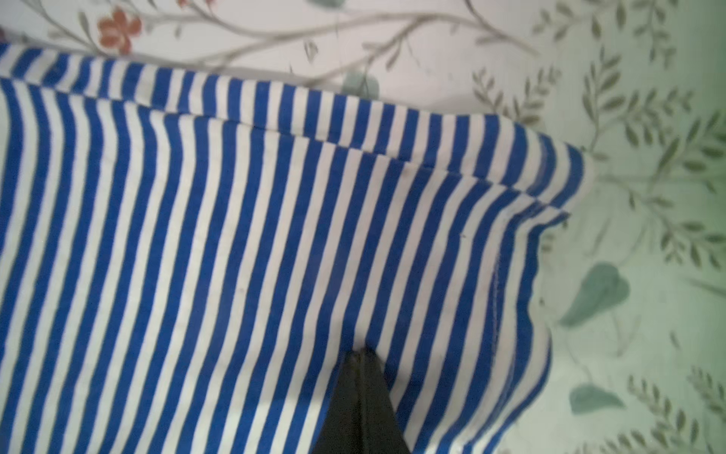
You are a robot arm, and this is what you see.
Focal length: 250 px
**Question:** I want to know how far the spot at pixel (267, 381) is from the camera.
**Answer:** 9.3 cm

**Question:** Compute the depth of the spot at pixel (249, 170) in camera coordinates.
**Answer:** 9.2 cm

**Question:** distance from camera to the spot at pixel (373, 234)?
**Answer:** 9.3 cm

**Question:** What is the depth value of the spot at pixel (116, 331)?
**Answer:** 9.2 cm

**Question:** Need depth of the spot at pixel (84, 135) from the camera.
**Answer:** 9.0 cm

